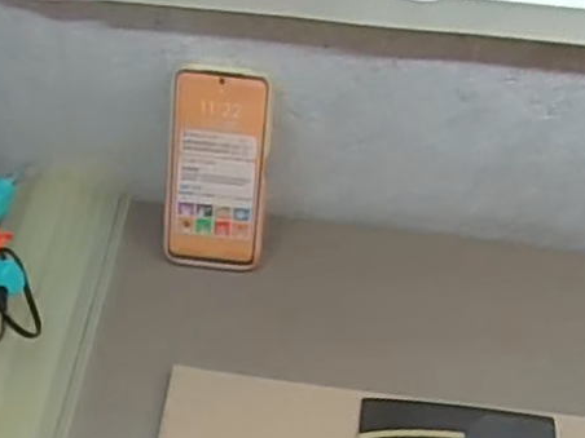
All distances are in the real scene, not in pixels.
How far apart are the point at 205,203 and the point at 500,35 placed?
0.262 m

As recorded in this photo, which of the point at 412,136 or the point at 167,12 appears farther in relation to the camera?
the point at 412,136

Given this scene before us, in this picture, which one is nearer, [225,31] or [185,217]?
[225,31]

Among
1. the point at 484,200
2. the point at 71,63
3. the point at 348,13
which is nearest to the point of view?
the point at 348,13

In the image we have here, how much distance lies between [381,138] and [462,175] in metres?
0.080

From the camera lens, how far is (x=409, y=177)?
0.714 meters

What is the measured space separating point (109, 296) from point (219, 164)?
0.453 ft

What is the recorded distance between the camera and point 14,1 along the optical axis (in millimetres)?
622

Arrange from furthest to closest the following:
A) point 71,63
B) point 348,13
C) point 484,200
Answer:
point 484,200, point 71,63, point 348,13

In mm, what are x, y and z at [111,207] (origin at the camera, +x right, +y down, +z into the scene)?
(-157, -10, 737)

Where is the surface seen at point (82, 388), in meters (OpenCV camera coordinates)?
(-0.155, 0.125, 0.628)

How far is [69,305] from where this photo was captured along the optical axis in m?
0.668

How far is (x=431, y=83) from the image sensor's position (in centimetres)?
65.0

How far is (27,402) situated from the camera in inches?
24.00

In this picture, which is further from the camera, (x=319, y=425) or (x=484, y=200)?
(x=484, y=200)

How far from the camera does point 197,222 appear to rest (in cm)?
69.3

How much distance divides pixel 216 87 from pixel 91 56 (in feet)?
0.333

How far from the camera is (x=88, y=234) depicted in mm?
713

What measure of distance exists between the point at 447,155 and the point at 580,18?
0.157 meters

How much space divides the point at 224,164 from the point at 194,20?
0.386 feet

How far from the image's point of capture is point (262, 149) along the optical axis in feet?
2.187

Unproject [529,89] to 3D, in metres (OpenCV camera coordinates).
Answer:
(0.181, -0.099, 0.647)

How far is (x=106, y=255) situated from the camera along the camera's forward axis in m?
0.708
